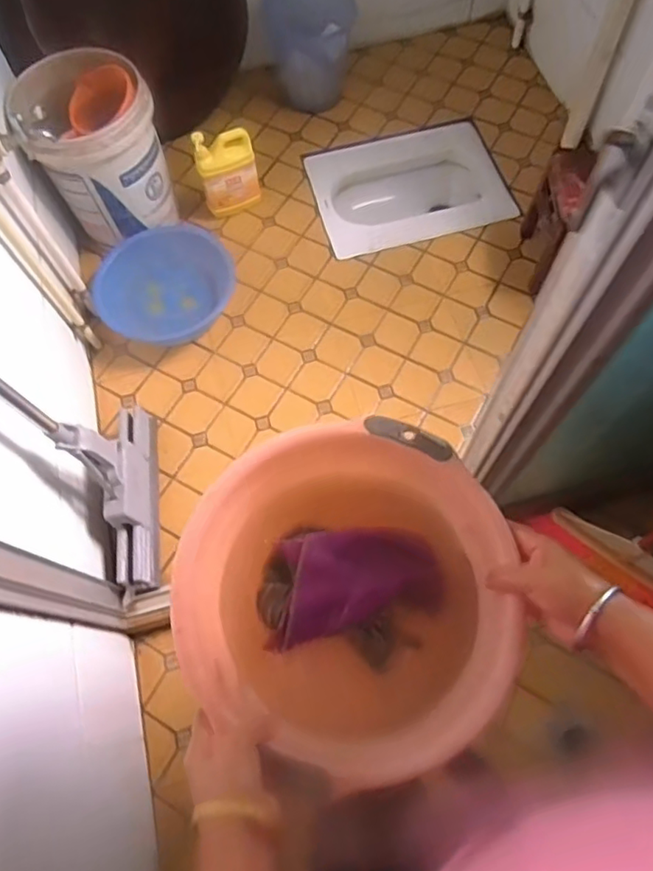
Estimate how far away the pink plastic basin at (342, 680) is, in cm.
52.2
